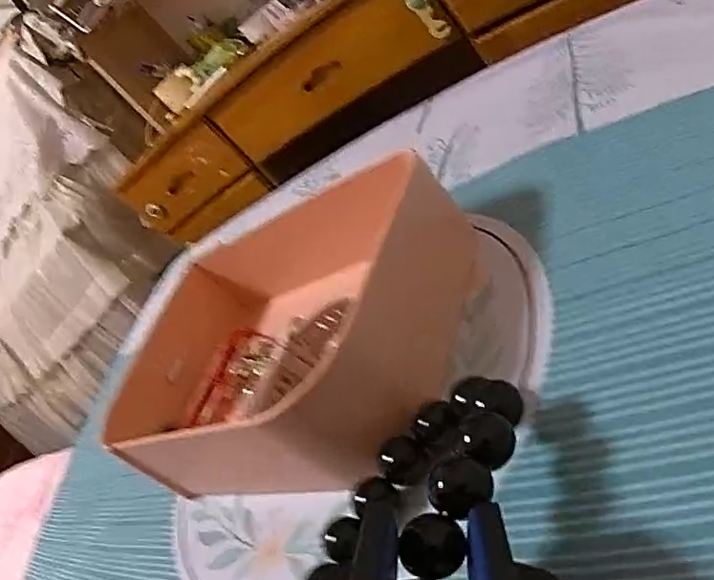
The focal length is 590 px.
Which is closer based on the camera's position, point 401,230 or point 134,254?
point 401,230

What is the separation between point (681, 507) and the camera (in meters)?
0.11

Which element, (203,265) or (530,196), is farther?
(203,265)

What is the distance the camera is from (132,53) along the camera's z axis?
1.39m

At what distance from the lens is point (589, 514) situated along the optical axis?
0.13 metres

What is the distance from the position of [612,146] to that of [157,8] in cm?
159.4

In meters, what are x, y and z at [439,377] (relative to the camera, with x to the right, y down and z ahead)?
(0.028, 0.029, 0.194)

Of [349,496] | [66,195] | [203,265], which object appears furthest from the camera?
[66,195]

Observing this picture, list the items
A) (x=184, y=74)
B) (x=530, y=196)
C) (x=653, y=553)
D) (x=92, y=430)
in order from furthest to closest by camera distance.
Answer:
(x=184, y=74) > (x=92, y=430) > (x=530, y=196) > (x=653, y=553)

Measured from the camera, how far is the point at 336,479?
187 millimetres

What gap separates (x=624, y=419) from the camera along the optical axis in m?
0.14

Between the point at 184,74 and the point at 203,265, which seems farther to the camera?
the point at 184,74

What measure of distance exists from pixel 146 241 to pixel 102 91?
0.42 m

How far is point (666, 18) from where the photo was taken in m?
0.27

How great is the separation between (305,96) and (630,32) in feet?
2.58

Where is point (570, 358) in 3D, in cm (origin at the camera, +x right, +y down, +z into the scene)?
(6.3, 2.0, 16.4)

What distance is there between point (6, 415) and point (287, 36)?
6.426 feet

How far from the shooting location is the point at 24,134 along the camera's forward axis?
1281 millimetres

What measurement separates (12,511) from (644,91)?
120.6cm

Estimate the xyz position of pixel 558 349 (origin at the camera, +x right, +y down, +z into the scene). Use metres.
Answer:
(0.061, 0.017, 0.170)

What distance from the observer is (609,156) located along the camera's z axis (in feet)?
0.72

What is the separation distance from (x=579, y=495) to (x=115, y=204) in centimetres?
142.6

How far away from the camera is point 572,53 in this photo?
31.0 centimetres
